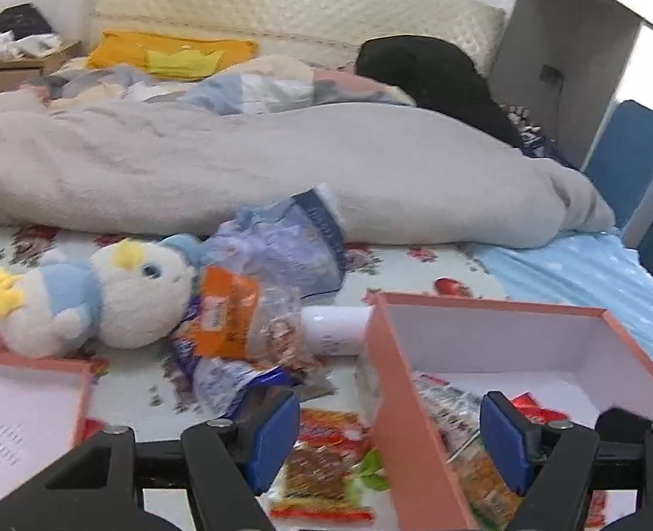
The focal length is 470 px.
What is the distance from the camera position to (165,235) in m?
0.676

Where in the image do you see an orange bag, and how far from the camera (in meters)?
(227, 324), 0.463 meters

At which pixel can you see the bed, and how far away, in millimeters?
(614, 286), 890 millimeters

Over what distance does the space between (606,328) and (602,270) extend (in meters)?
0.477

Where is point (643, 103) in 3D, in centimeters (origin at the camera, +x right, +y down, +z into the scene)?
(143.8, -78.6, 175.8)

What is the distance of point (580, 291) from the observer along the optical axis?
2.683 feet

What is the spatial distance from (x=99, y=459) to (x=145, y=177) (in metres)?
0.674

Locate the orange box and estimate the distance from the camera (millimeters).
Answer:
(424, 432), 350 millimeters

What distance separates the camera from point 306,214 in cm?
60.1

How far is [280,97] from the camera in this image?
1.090 metres

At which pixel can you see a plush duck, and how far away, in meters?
[101,299], 0.455 meters

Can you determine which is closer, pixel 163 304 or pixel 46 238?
pixel 163 304

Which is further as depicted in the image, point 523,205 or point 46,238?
point 523,205

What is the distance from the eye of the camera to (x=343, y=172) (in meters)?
0.827

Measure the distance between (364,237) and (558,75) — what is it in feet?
6.186

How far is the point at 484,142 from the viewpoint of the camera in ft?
3.497

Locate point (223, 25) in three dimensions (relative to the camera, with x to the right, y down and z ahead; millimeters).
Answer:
(-449, -984, 1749)

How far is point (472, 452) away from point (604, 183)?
1829 mm

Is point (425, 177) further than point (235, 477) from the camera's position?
Yes

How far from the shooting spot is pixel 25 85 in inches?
38.81

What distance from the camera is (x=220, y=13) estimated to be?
172.4 centimetres
